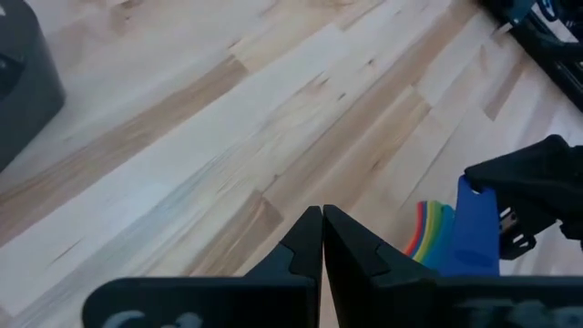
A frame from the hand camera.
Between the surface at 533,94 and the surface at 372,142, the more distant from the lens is the surface at 533,94.
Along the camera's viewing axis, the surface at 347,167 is 339 mm out.
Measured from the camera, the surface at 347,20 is 419 mm away.
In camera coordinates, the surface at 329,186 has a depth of 321 mm.
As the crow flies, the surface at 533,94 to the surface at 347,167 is 464 mm.
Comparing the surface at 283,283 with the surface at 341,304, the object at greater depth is the surface at 341,304.
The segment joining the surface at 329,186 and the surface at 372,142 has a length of 89 mm.
